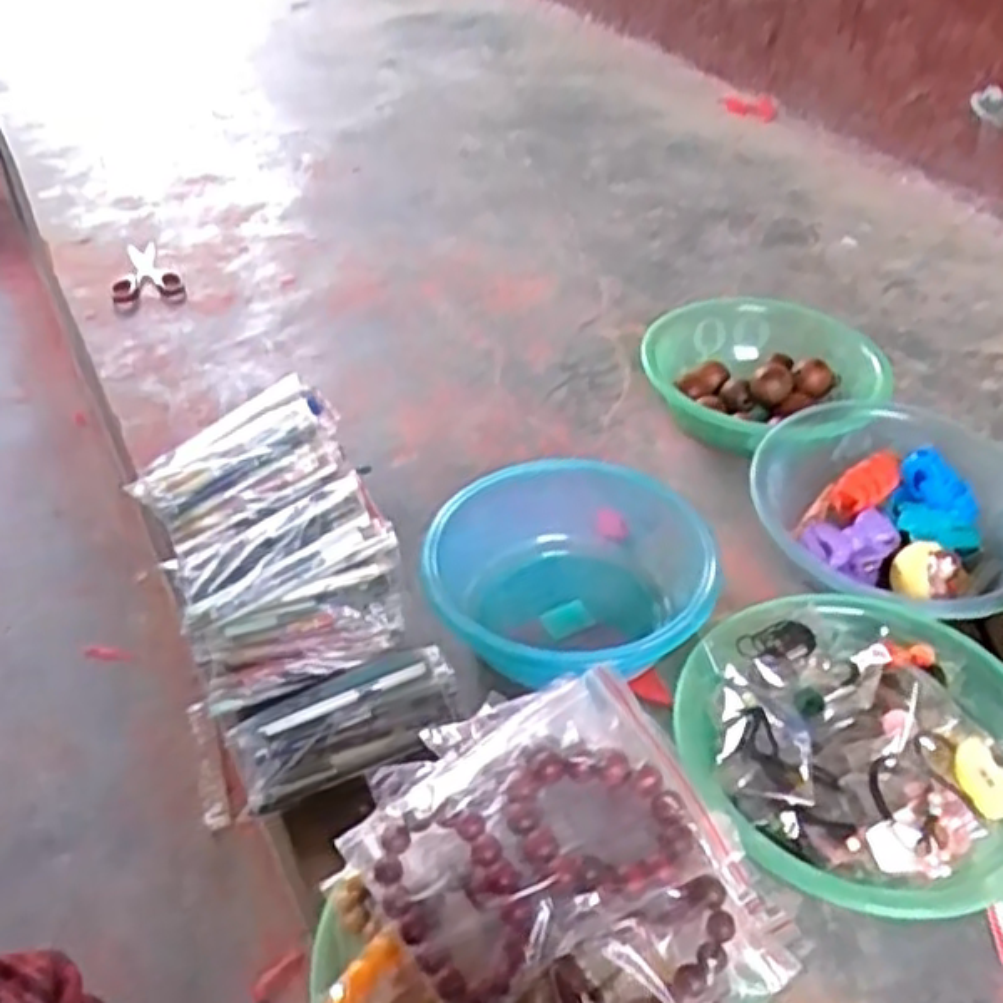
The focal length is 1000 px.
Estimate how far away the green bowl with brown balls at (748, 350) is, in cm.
100.8
